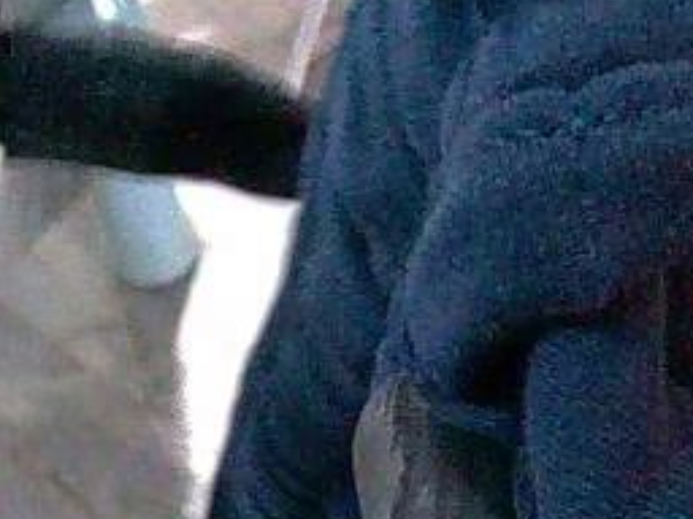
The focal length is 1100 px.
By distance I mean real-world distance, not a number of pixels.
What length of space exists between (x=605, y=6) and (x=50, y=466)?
949mm

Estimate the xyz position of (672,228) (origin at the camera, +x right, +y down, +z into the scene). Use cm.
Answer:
(2.0, -0.2, 6.6)

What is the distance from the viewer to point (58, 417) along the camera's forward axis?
1.00 meters

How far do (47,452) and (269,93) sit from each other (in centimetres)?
80.3

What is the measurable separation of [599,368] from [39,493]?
0.95m

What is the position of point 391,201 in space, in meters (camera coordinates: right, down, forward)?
(0.005, -0.006, 0.116)

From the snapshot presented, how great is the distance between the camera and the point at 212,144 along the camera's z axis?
234 millimetres

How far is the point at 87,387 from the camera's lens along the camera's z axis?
1.02 meters

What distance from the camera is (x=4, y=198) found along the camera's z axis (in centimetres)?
116.2

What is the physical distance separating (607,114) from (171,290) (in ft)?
3.41

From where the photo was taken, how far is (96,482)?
0.96 meters

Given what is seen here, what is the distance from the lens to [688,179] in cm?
6.6

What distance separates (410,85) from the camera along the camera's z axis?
10.1 centimetres

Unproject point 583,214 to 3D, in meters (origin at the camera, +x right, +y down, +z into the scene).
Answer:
(0.014, -0.003, 0.064)

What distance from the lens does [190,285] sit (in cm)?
109.5

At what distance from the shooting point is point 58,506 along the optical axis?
94.3cm

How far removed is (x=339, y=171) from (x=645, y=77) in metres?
0.05
